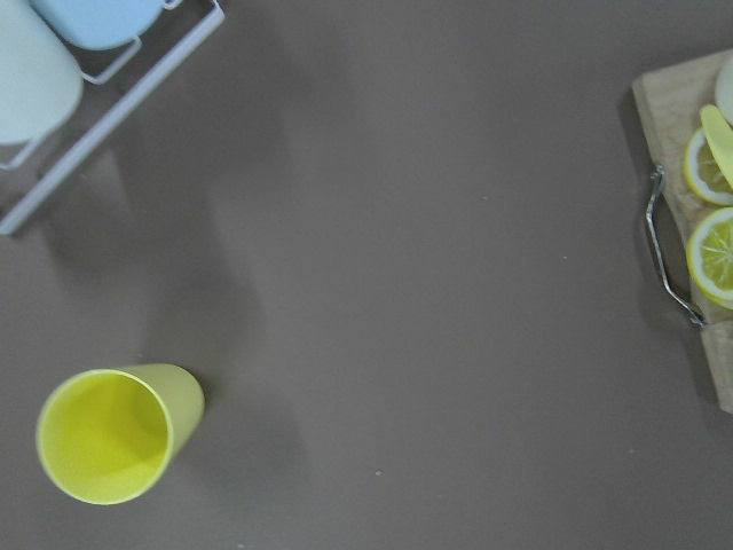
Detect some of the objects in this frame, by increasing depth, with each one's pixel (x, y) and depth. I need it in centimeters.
- white round object: [41, 83], 28.4 cm
- white round object: [724, 81], 33.2 cm
- yellow cup: [104, 435], 34.4 cm
- lemon slice: [701, 172], 34.6 cm
- wooden cutting board: [669, 100], 35.1 cm
- white metal rack: [16, 207], 37.9 cm

